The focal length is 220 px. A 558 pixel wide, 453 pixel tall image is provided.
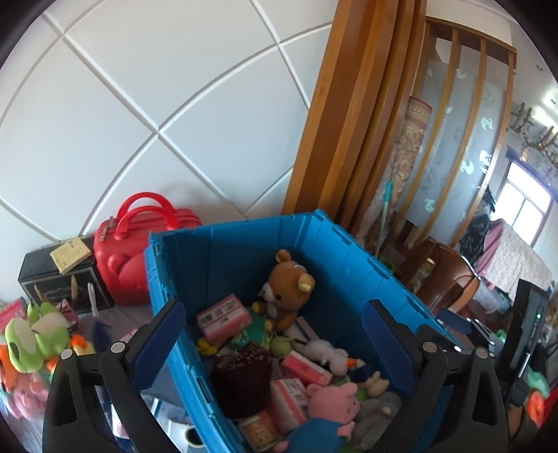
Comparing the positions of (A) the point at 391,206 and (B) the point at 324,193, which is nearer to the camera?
(B) the point at 324,193

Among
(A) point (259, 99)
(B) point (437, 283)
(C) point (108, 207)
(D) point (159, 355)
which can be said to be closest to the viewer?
(D) point (159, 355)

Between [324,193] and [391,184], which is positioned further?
[391,184]

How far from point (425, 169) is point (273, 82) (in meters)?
1.13

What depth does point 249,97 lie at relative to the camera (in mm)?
514

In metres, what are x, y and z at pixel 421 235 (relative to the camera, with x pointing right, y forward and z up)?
(0.978, 1.204, 0.022)

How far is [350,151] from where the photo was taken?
0.67m

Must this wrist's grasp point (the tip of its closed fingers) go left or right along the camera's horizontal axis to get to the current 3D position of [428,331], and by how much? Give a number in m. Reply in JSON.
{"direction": "right", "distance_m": 0.147}

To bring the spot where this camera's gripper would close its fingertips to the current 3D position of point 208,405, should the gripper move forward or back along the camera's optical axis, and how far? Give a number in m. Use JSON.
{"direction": "forward", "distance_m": 0.023}

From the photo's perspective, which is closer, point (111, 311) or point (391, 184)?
point (111, 311)

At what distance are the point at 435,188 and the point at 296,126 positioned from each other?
1033mm

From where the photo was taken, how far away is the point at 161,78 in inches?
13.84

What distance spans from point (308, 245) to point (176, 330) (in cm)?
49.2

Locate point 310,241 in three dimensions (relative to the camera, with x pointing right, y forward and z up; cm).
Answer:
(9.2, 56.0, -0.9)

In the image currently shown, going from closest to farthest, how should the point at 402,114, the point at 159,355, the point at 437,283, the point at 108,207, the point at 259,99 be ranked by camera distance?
the point at 159,355
the point at 108,207
the point at 259,99
the point at 402,114
the point at 437,283

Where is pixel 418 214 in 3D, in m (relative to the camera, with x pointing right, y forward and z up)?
(0.967, 1.221, 0.161)

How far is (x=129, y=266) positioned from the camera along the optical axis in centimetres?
41.2

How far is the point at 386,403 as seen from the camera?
297mm

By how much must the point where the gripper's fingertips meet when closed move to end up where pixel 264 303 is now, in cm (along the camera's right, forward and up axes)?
(-2.9, 42.9, -14.0)

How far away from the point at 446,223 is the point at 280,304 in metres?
1.25

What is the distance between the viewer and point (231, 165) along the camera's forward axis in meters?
0.63

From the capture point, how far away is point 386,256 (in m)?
1.44

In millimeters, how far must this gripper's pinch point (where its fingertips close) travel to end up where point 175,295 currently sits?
195

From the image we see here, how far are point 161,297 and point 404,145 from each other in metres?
1.21

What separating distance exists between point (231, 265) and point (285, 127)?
1.573 ft

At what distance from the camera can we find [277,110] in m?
0.59

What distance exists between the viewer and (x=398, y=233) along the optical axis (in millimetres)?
1387
